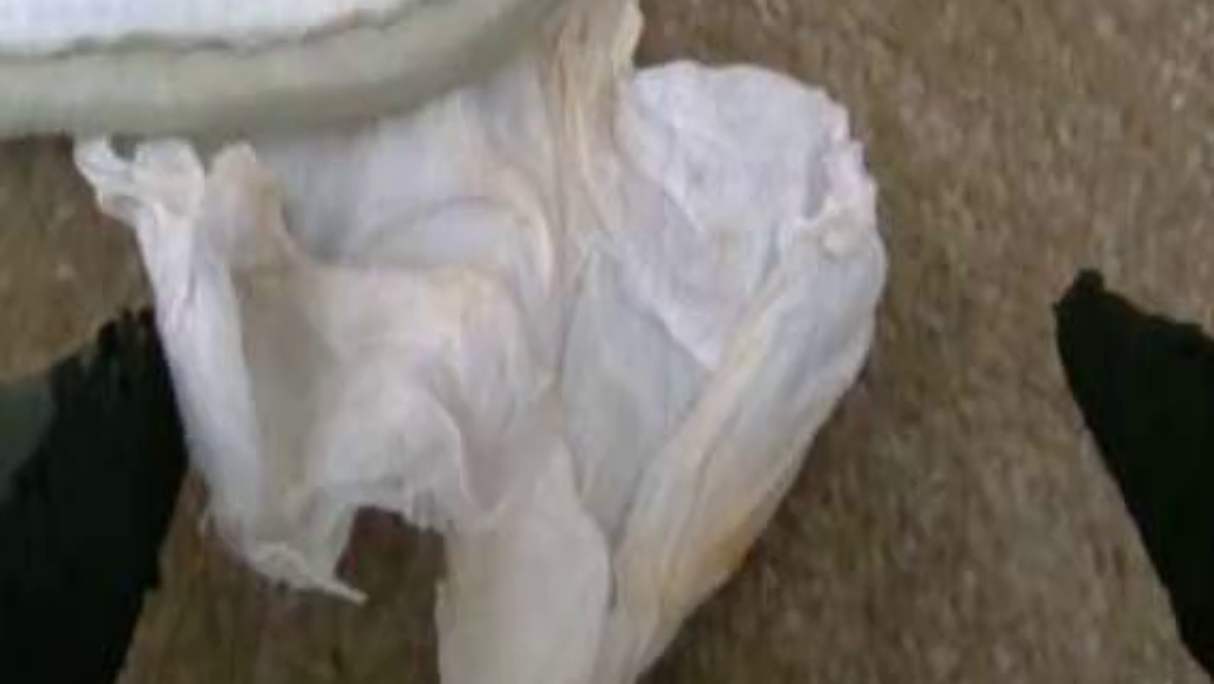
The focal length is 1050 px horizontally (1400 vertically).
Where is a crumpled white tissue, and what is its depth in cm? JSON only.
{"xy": [542, 401], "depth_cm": 12.4}
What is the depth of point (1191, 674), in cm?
13.3
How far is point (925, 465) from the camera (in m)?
0.138
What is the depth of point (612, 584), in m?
0.120
